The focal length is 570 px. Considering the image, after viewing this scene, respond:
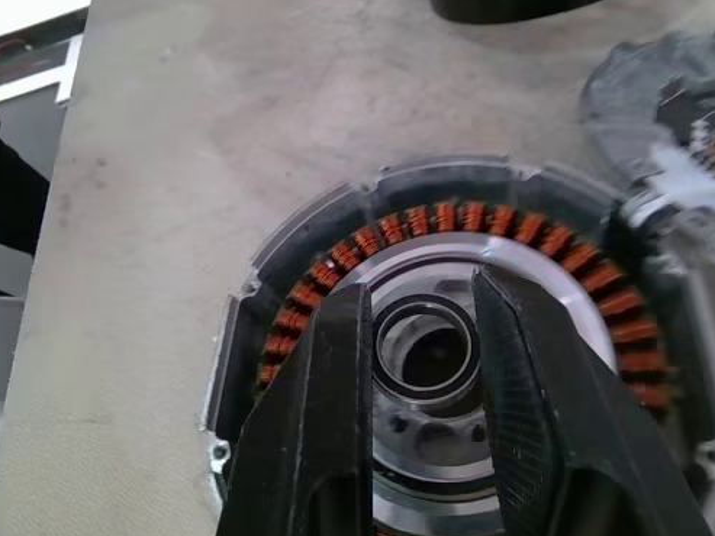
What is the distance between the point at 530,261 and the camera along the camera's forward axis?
109 millimetres

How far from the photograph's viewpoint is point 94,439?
0.506ft

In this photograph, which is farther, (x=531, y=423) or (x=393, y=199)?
(x=393, y=199)

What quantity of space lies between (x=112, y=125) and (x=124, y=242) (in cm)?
6.4

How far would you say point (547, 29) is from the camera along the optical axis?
194mm

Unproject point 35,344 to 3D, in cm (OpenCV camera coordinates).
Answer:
(-10.1, 2.4, 17.9)

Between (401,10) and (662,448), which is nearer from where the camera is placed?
(662,448)

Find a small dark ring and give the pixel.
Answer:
[424,352]

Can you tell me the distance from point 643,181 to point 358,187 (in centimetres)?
5.9

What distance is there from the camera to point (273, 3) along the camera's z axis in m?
0.242

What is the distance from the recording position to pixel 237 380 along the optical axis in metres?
0.113

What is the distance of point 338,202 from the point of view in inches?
4.97

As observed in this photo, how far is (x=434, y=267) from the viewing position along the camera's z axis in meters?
0.114

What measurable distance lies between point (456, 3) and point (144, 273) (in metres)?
0.130

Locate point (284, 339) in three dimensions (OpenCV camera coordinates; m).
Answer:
(-0.015, 0.015, 0.121)

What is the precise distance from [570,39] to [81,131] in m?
0.191

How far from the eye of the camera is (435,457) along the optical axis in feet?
0.324

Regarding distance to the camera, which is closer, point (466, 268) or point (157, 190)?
point (466, 268)
